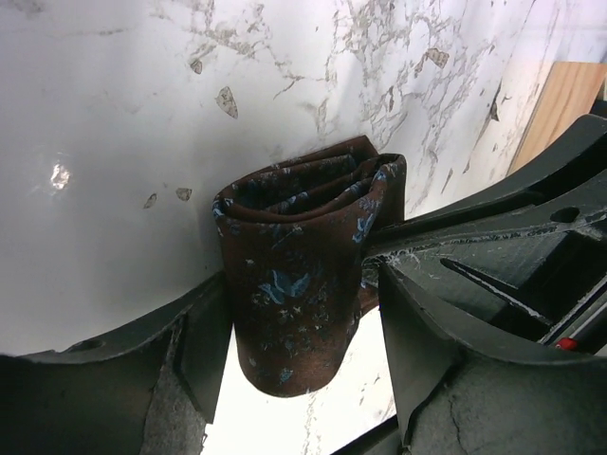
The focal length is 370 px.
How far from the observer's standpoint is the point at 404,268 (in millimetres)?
154

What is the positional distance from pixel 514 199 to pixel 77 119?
162 millimetres

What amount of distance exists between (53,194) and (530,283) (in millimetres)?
171

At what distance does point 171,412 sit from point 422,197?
22.3 centimetres

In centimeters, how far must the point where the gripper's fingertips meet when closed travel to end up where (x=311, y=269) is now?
3.6

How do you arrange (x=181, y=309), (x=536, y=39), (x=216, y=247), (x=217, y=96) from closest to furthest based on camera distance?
(x=181, y=309) → (x=217, y=96) → (x=216, y=247) → (x=536, y=39)

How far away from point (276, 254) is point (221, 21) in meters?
0.073

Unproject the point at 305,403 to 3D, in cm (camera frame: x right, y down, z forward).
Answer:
(-0.2, 11.5, 24.4)

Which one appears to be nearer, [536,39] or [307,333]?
[307,333]

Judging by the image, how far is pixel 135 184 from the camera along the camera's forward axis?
110 millimetres

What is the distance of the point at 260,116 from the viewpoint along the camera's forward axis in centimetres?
13.6

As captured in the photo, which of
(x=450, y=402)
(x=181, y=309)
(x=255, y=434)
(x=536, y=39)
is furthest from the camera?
(x=536, y=39)

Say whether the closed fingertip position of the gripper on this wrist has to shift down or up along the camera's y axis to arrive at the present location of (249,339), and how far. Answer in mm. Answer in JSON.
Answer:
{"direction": "down", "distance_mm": 20}

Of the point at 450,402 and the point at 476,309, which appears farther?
the point at 476,309

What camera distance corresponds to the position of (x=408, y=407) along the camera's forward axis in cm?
10.4

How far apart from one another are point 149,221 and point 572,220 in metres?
0.146

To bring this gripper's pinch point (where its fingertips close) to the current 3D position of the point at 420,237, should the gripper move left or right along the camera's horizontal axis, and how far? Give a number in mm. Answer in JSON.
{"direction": "right", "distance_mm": 47}

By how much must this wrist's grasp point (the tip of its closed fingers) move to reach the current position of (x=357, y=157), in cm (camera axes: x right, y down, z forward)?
(2.4, -5.2, 2.7)

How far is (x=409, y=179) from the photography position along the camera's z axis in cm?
23.9

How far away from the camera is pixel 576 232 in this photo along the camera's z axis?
5.32 inches

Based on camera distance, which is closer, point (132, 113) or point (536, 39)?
point (132, 113)

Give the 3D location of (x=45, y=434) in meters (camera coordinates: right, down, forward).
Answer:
(-0.035, 0.027, 0.048)

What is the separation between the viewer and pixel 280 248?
107mm

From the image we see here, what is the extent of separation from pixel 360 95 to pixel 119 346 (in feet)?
0.480

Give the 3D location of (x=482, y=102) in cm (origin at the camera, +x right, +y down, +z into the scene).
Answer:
(13.4, -9.8, 28.6)

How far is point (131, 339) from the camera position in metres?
0.079

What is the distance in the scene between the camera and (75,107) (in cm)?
9.2
